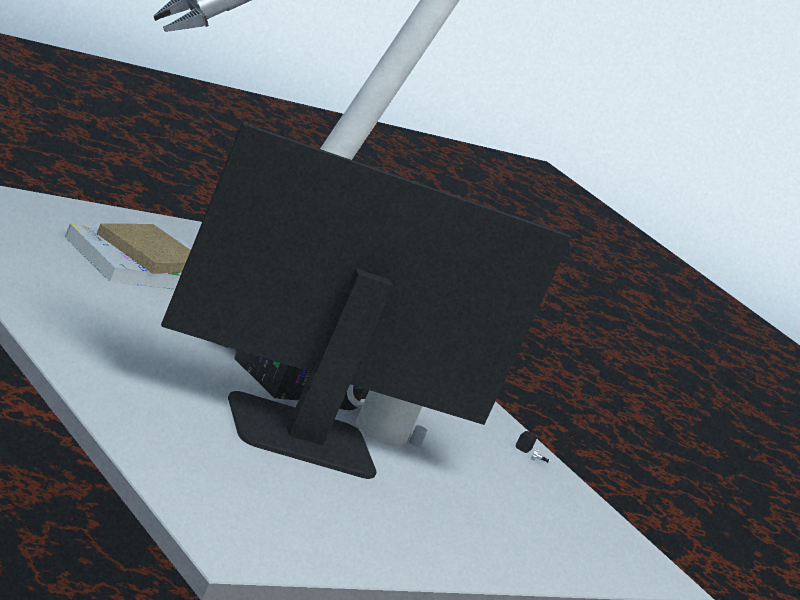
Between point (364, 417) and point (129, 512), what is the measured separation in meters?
1.550

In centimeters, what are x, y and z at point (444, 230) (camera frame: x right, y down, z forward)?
(6.5, -10.1, 289.1)

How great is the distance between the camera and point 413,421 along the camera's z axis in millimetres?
3102

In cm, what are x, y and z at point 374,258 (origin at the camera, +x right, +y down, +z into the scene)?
(-3.7, -6.0, 288.6)

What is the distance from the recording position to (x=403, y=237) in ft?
9.457

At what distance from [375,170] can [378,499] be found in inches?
18.72

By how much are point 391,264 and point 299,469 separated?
32.5 centimetres

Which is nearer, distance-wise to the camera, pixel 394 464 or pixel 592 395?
pixel 394 464

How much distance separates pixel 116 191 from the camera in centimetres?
660.5

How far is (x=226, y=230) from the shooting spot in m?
2.825

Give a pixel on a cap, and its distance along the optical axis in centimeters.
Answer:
(418,436), 312.9 centimeters

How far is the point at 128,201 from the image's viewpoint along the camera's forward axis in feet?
21.522

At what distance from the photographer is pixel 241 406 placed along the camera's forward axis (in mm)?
2970

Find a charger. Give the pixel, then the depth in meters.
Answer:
(526, 441), 3.299 meters

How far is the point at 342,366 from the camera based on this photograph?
2914 mm

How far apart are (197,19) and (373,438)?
846mm

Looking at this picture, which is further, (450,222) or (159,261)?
(159,261)

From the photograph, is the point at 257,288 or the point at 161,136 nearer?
the point at 257,288

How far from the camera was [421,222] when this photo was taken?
2879mm
